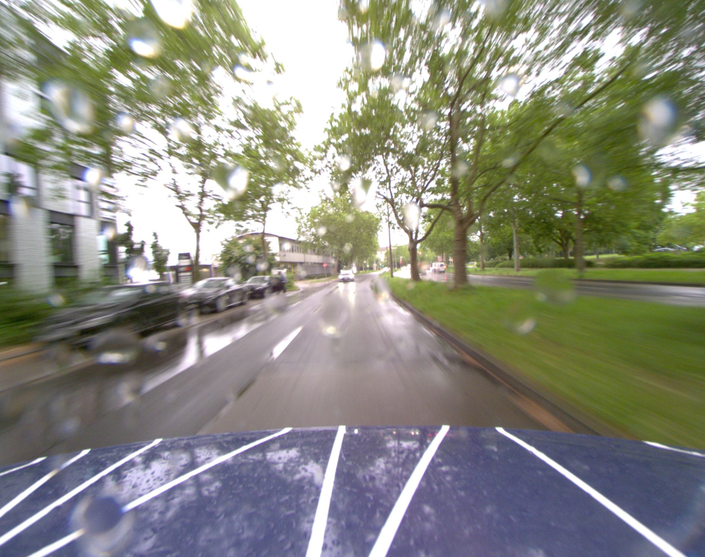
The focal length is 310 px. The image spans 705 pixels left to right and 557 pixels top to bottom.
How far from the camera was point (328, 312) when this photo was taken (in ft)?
40.3

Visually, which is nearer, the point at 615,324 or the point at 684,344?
the point at 684,344

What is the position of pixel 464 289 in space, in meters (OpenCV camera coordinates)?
(4.91, 0.50, 13.75)

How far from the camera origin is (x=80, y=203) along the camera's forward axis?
2141cm

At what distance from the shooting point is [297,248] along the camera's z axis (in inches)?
2622

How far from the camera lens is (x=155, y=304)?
323 inches

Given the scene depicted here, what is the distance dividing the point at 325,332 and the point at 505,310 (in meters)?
6.49

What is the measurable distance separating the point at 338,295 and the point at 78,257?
18.4 metres

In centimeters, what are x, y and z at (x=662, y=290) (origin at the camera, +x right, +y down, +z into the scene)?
(1576, 61, 1620)

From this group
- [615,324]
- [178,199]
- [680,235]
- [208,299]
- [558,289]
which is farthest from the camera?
[680,235]

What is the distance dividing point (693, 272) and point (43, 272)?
44127 mm

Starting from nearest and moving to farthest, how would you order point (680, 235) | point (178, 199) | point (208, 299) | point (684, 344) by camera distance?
1. point (684, 344)
2. point (208, 299)
3. point (178, 199)
4. point (680, 235)

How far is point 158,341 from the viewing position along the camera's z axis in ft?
26.1

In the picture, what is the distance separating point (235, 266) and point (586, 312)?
44.4 meters

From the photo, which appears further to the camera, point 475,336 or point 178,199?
point 178,199

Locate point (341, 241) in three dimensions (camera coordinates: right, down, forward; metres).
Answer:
(-2.21, -6.93, 57.07)

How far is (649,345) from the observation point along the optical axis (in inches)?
219

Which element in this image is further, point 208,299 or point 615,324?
point 208,299

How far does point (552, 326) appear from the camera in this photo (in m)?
7.77

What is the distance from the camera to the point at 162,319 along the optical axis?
839 centimetres

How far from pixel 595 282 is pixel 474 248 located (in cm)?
4343

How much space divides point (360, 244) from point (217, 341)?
194ft

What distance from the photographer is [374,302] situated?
735 inches
